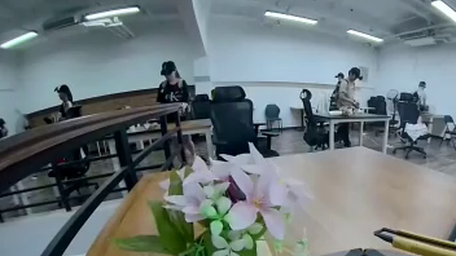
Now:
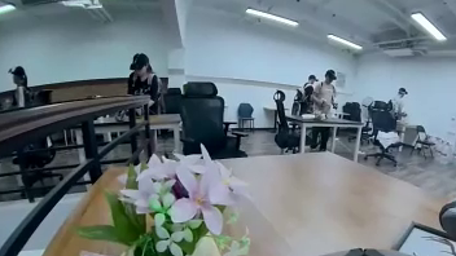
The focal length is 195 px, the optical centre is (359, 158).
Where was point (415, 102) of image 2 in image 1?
[439, 93]
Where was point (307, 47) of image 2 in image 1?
[328, 44]
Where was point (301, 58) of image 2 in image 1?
[322, 56]
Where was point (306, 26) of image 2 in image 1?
[325, 23]
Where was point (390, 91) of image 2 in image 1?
[414, 82]
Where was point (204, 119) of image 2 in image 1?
[234, 122]
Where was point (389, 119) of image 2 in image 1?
[415, 111]
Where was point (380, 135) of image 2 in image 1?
[408, 127]
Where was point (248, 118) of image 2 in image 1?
[275, 118]
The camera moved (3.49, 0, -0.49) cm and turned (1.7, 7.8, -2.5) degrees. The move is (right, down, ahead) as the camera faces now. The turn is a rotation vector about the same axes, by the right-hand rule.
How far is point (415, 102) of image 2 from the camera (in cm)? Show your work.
Same point in image 1: (439, 93)
Lens distortion: too large to triangulate
Estimated depth ≈ 557.0 cm
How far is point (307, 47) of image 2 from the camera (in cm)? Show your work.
Same point in image 1: (328, 44)
Lens distortion: too large to triangulate
Estimated depth ≈ 570.3 cm
